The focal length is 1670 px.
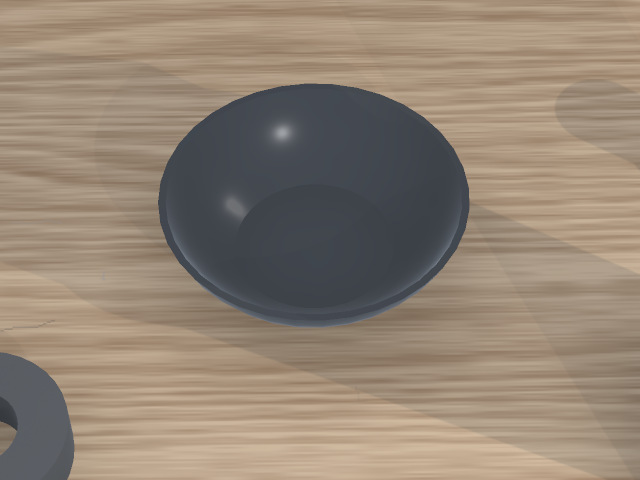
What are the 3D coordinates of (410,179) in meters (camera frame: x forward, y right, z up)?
(0.684, 0.037, 0.025)

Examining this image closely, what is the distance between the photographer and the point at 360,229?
68.2 cm

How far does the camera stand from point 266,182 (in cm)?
69.4

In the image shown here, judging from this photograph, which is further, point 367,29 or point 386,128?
point 367,29

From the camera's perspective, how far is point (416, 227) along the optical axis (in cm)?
67.4

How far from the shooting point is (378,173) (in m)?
0.69

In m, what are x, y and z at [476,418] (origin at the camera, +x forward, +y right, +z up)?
(0.629, 0.059, -0.067)

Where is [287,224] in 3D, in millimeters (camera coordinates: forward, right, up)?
(684, -13, 6)

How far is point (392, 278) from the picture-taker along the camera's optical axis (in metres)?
0.66

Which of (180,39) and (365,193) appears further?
(180,39)

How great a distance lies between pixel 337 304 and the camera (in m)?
0.66

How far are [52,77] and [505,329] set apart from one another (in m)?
0.24

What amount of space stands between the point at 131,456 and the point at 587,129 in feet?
0.81

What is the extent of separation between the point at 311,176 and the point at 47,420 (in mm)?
161

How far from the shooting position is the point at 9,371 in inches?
24.43

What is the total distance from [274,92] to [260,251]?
0.07 meters

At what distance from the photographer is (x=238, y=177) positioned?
689 millimetres

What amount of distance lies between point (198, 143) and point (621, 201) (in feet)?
0.58

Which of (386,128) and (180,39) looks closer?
(386,128)

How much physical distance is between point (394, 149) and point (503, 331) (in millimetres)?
91

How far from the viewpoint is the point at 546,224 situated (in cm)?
68.8
